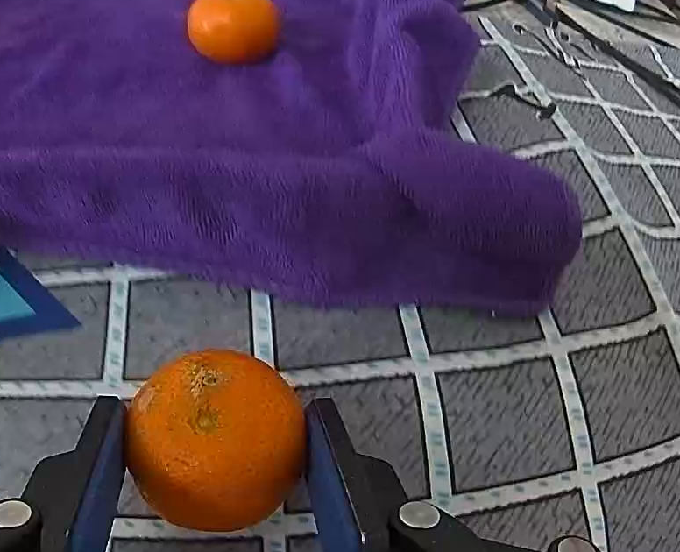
<question>Which of these two is further from the camera: the point at (169, 126), the point at (4, 264)?
a. the point at (4, 264)
b. the point at (169, 126)</question>
<answer>b.</answer>
<question>Is the point at (180, 181) nearer to the point the photo was taken from than the point at (327, 104)?
a. Yes
b. No</question>
<answer>a.</answer>
<question>please estimate depth for the point at (216, 467)
a. 0.181 meters
b. 0.051 meters
c. 0.027 meters
d. 0.096 meters</question>
<answer>d.</answer>
<question>The point at (327, 104) to the point at (169, 126), how far?
a. 0.037 meters
b. 0.061 meters
c. 0.100 meters</question>
<answer>b.</answer>
